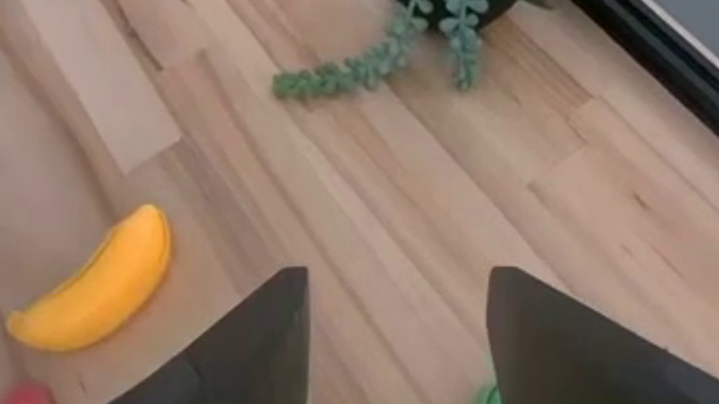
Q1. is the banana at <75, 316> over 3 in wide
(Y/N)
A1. N

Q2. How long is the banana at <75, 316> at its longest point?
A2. I'd guess 3.3 in.

